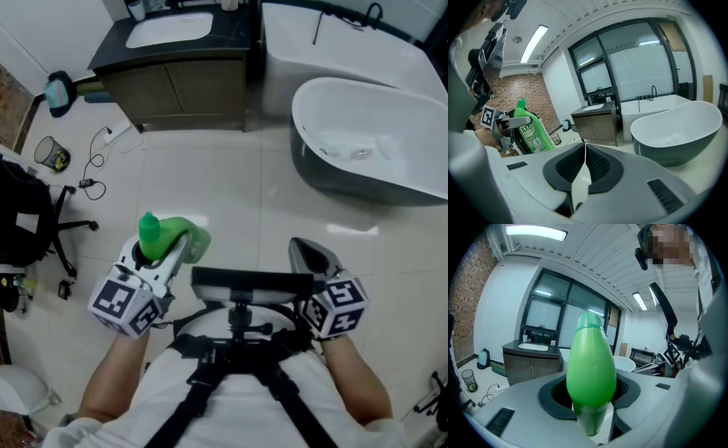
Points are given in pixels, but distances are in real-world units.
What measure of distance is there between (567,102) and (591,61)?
1383 millimetres

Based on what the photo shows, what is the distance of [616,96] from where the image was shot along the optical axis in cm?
160.2

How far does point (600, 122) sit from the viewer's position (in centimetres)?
102.6

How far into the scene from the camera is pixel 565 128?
7.270 feet

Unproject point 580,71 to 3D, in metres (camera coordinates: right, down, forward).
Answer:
(-0.191, -1.164, 1.795)

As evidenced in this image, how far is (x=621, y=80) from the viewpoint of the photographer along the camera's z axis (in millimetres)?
1433

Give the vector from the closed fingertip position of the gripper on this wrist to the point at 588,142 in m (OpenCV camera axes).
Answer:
(0.059, 0.655, 1.287)

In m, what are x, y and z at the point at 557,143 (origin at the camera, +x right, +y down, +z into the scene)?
(-0.791, 0.885, 1.609)

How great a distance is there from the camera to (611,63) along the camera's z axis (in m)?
1.368

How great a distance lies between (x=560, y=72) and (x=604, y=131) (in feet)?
6.428

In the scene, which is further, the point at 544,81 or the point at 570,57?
the point at 544,81

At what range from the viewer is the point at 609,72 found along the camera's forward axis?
4.765 ft

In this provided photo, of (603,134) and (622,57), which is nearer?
(603,134)

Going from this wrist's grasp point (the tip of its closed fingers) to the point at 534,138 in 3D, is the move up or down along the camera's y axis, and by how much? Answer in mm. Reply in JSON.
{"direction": "down", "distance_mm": 45}

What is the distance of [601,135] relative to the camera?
1116 mm

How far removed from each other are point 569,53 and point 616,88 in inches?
69.67

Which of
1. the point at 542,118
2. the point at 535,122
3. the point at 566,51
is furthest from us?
the point at 542,118

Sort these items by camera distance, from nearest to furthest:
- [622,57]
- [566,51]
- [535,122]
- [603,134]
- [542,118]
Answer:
[535,122] → [603,134] → [622,57] → [566,51] → [542,118]

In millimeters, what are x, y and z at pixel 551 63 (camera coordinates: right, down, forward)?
(-1168, -1590, 1758)

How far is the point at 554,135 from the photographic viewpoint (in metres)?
1.669

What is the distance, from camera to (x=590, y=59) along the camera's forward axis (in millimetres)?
1566

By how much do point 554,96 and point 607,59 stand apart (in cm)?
208.1

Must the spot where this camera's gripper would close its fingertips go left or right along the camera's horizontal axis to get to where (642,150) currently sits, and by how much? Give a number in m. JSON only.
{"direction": "right", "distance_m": 0.570}

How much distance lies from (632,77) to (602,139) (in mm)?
1547

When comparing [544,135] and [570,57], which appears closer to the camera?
[544,135]

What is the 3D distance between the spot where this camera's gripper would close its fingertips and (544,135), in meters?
0.190

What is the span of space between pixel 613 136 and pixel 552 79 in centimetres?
242.7
